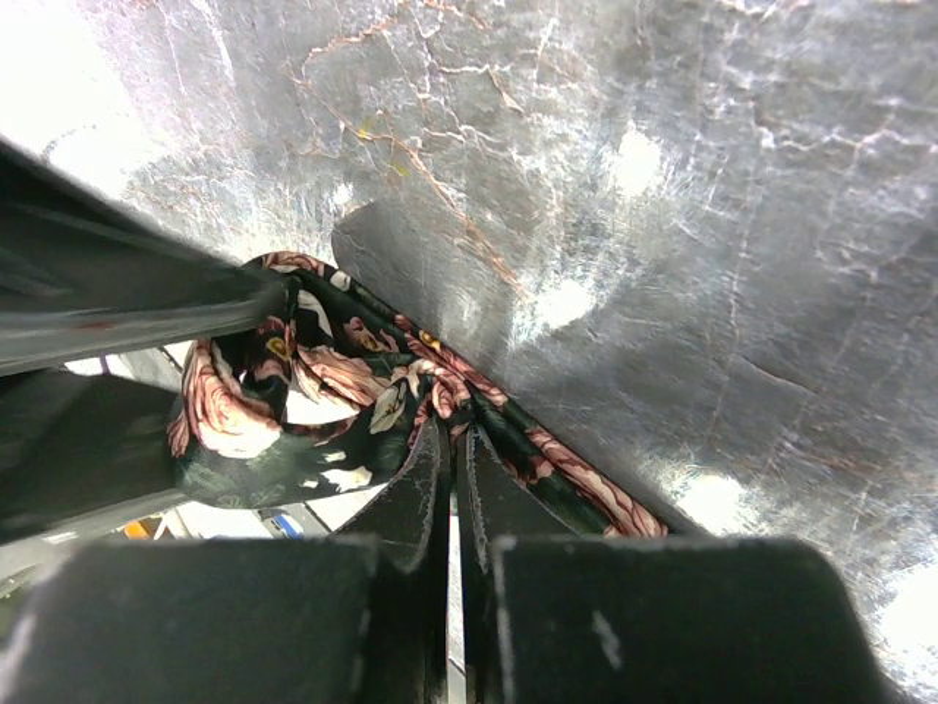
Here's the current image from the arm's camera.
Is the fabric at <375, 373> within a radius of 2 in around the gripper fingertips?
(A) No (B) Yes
B
